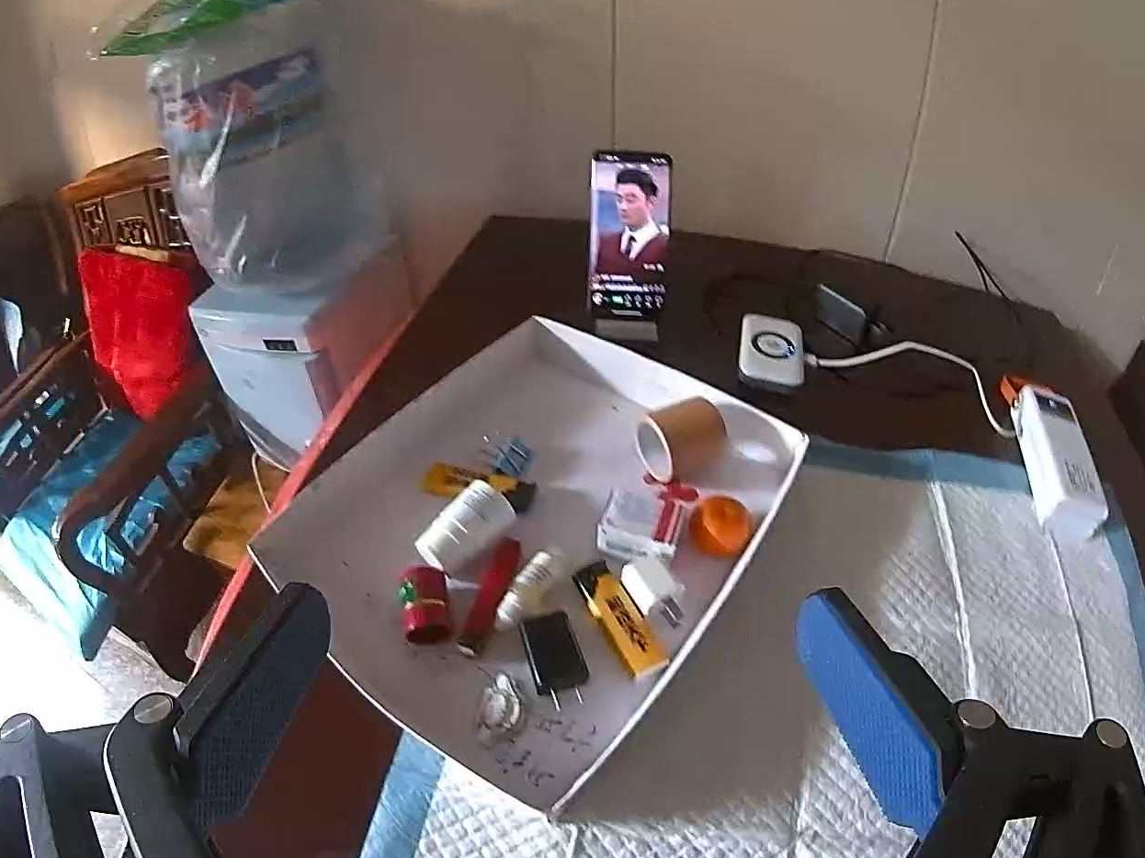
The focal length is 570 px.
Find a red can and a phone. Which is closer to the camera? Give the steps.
Red can: at (424, 584), depth ≈ 31.7 cm
Phone: at (628, 182), depth ≈ 48.1 cm
Depths: 31.7 < 48.1
Closer to the camera: red can
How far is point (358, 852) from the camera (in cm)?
22.7
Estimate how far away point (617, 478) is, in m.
0.406
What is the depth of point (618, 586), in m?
0.330
